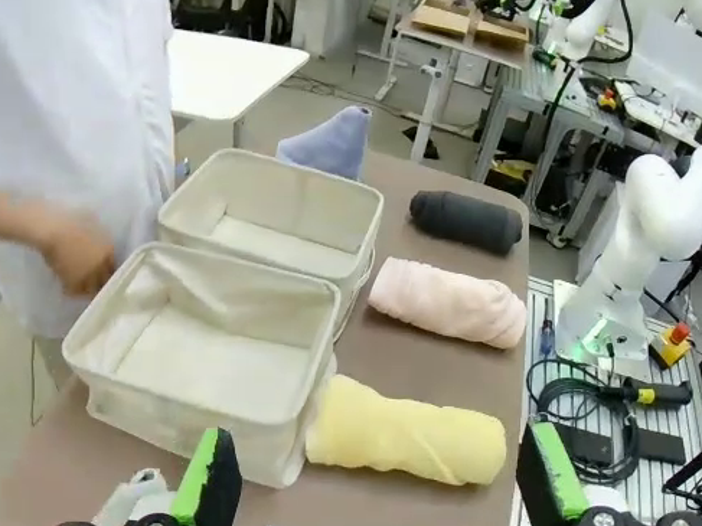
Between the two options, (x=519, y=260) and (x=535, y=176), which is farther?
(x=535, y=176)

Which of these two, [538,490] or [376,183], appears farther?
[376,183]

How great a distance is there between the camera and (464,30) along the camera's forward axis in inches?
82.92

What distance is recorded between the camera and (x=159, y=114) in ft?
2.251

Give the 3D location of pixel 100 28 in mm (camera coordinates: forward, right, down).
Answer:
(532, -299, -284)

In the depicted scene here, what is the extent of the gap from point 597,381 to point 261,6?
3711mm

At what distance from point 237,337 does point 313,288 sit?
0.146 m

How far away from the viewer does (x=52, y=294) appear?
0.675m

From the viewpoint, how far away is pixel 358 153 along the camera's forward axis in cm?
96.7

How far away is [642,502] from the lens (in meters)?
0.753

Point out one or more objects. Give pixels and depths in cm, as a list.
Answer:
- yellow roll (405, 431): 55.9 cm

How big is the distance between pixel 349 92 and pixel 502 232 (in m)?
2.972

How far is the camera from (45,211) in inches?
21.77

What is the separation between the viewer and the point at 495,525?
0.562 m

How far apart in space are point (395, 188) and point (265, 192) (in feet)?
1.039

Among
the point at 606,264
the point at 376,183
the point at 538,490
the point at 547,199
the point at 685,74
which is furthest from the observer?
the point at 547,199

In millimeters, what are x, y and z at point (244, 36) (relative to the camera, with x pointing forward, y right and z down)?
(3641, -807, -1711)

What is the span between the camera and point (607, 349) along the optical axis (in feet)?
3.173
